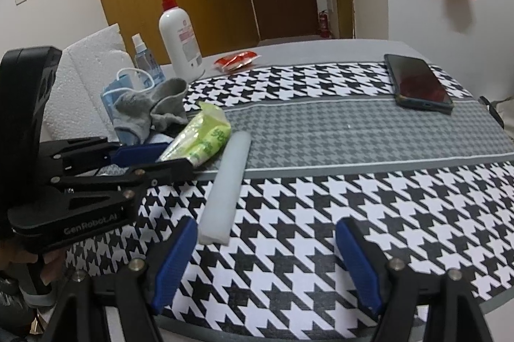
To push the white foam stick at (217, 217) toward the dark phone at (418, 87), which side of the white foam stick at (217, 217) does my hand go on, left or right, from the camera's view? left
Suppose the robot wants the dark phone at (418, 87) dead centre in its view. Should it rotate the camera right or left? right
